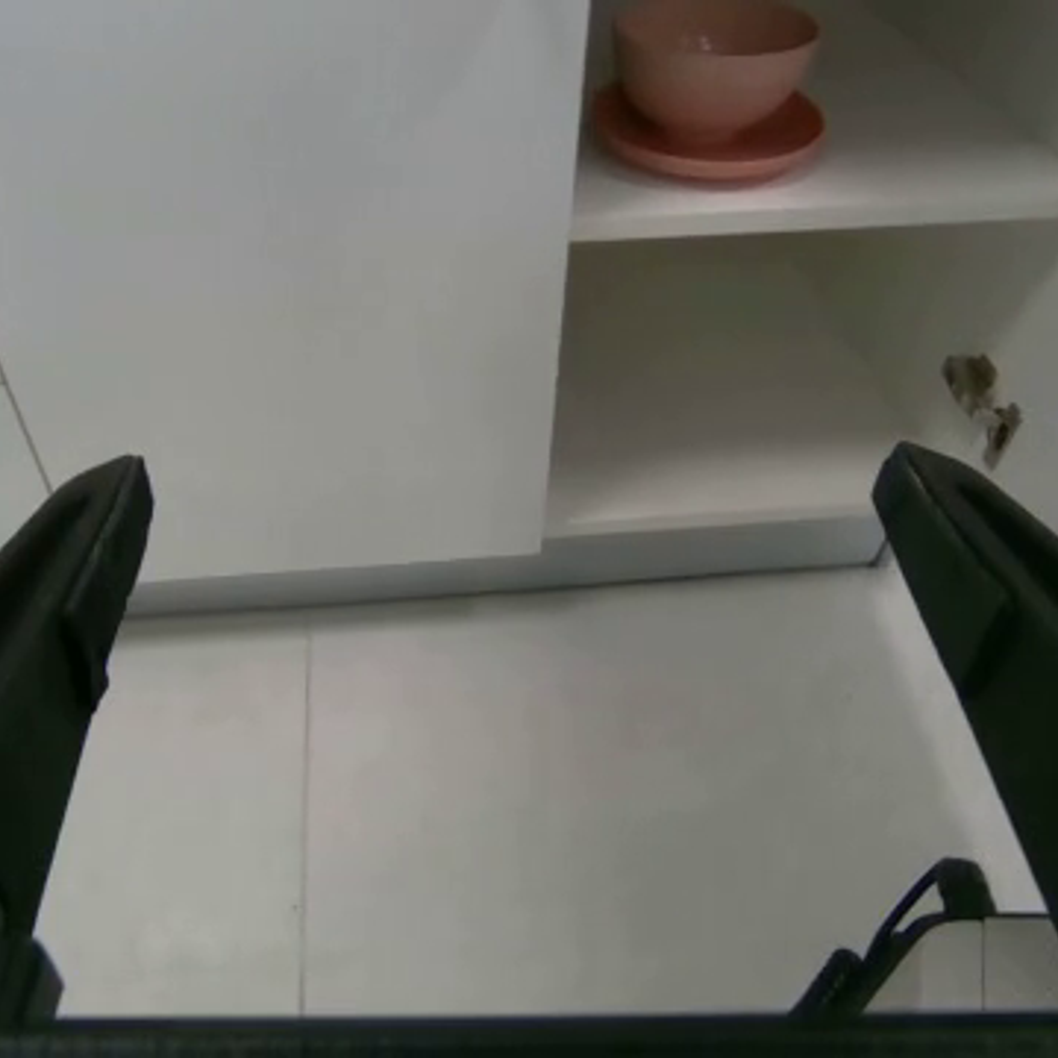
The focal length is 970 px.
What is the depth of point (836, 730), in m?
0.815
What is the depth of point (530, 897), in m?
0.725
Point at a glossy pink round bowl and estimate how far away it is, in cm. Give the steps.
Pixel: (712, 57)
Edge pixels: (621, 72), (803, 72)
Span in pixels = 803 − 621 = 182 px
Real span ≈ 12.2 cm
Distance from the camera = focal length × real span ÷ span in pixels = 970 × 12.2 ÷ 182 = 65.0 cm
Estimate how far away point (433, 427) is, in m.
0.701
